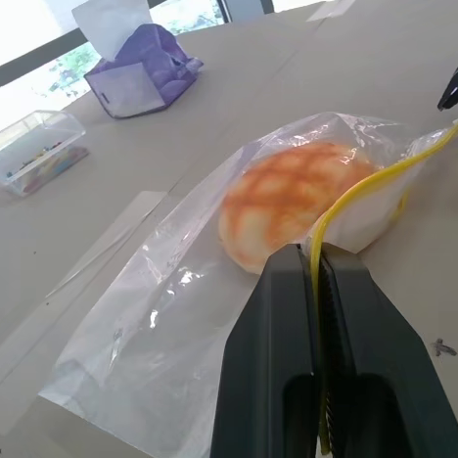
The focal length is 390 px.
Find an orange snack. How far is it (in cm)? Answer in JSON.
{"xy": [278, 199], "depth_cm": 19.2}
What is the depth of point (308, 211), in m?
0.185
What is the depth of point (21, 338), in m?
0.234
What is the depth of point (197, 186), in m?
0.292
